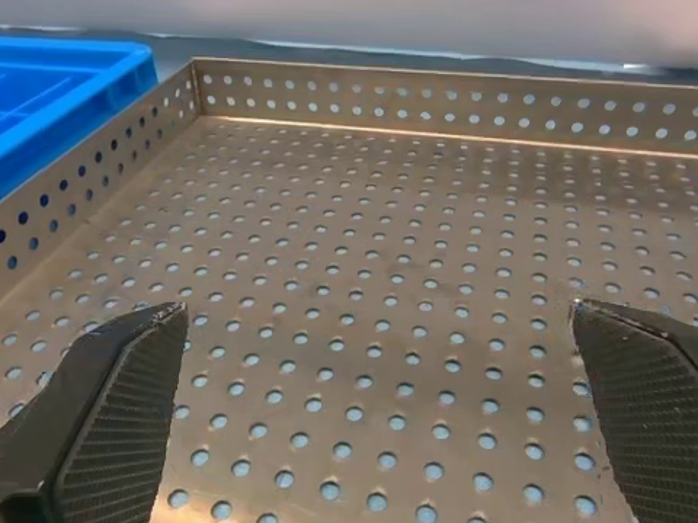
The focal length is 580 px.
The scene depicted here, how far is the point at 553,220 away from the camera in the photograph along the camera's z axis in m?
0.332

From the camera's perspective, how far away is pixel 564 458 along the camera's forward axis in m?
0.211

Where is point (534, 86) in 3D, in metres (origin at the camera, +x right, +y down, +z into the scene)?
(0.122, -0.116, 0.388)

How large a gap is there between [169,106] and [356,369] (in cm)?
26.4

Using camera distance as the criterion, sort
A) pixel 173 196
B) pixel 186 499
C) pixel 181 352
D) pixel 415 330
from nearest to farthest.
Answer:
pixel 181 352, pixel 186 499, pixel 415 330, pixel 173 196

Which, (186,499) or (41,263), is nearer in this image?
(186,499)

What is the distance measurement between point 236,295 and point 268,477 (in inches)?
4.04

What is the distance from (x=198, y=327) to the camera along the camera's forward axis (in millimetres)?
266

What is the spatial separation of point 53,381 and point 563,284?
10.26 inches

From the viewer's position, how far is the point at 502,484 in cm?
20.3

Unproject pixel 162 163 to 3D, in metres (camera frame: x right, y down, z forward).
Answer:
(-0.129, -0.068, 0.391)

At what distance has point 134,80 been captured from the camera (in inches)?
14.93

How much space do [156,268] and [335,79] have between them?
19.9 centimetres

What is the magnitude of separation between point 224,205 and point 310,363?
13.9cm

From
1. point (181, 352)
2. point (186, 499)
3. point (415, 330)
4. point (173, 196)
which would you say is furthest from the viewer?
point (173, 196)

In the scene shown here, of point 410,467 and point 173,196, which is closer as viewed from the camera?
point 410,467

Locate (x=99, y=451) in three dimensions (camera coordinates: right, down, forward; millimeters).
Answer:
(-29, 22, 65)

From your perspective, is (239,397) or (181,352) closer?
(181,352)

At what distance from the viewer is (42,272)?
29.8cm

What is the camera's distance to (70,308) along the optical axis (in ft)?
0.906

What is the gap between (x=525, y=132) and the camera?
1.320 feet

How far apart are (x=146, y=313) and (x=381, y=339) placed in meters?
0.177

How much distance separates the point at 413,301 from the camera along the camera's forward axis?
27.9cm
